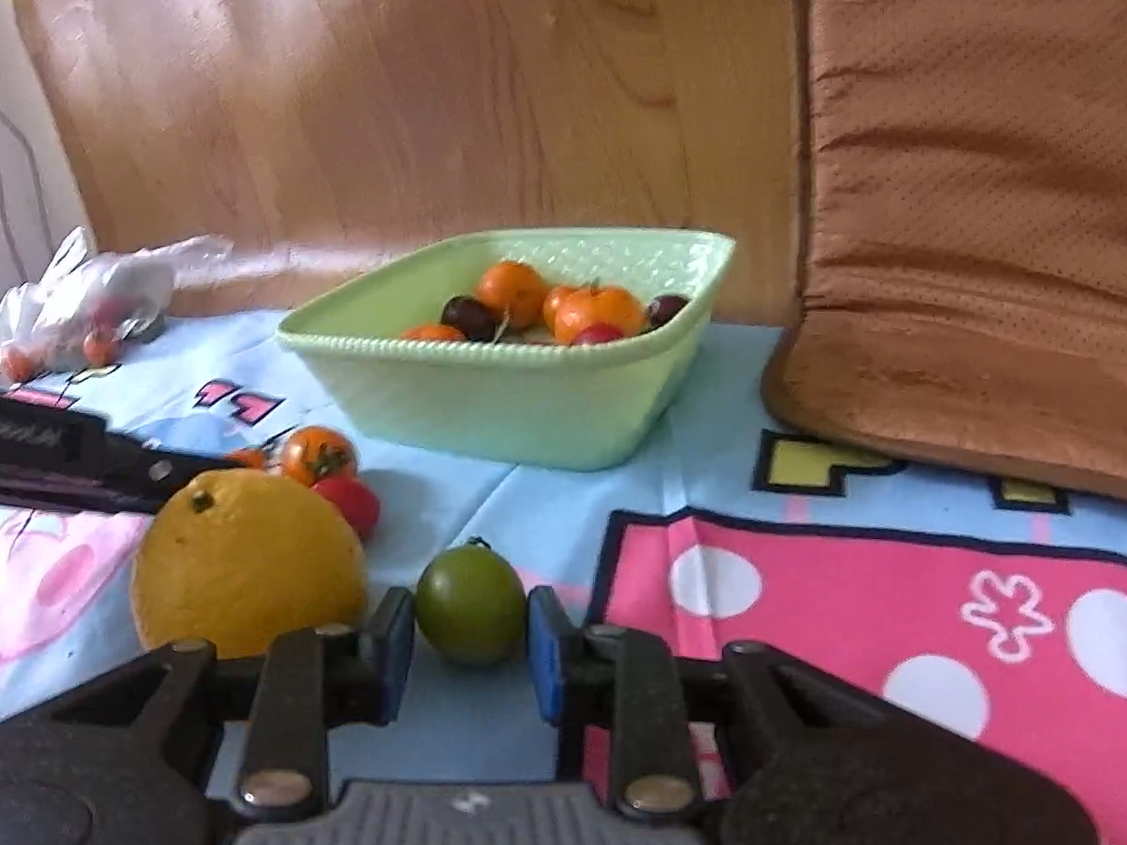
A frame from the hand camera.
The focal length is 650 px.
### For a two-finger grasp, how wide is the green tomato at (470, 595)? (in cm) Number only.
2.3

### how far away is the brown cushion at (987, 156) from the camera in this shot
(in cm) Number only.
21.3

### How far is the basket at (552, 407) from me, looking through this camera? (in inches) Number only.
8.1

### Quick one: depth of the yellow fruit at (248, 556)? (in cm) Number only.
13.9

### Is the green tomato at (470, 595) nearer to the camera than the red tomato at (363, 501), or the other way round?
green tomato

